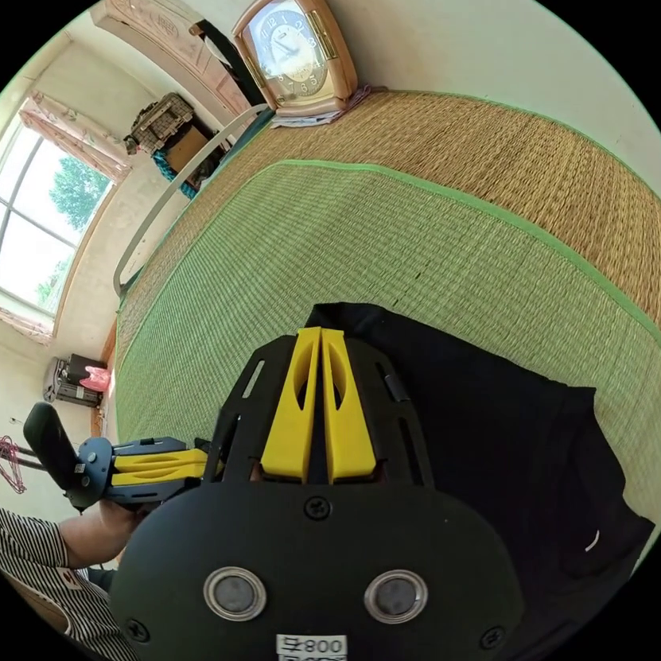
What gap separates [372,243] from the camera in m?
0.18

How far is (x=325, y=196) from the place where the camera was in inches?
9.27

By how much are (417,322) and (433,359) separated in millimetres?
27

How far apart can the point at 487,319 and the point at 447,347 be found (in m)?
0.03

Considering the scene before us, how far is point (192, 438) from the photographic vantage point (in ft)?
0.69

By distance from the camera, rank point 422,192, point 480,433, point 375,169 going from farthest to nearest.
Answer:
point 375,169 > point 422,192 > point 480,433

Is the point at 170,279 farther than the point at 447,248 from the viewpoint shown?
Yes

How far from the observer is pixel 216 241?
33.2cm

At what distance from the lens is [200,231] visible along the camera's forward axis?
1.279 ft

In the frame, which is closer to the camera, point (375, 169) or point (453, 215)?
point (453, 215)

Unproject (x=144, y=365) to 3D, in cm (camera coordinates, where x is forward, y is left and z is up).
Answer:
(32.8, 35.2, -6.5)

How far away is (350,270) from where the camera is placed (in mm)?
185

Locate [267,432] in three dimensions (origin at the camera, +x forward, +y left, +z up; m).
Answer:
(0.066, 0.020, -0.033)

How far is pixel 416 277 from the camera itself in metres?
0.16

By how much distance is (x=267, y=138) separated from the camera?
442 millimetres

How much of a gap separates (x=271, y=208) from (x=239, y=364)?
22.5 cm

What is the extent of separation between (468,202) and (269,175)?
336 millimetres

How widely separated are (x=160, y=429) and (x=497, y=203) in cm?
47.8

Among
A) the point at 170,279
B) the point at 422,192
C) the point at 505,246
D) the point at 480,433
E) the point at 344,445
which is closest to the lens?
the point at 344,445

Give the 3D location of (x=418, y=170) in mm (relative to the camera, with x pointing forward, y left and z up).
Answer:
(190, -94, 167)

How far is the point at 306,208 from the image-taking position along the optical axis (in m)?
0.24

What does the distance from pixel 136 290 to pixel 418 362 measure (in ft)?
2.43
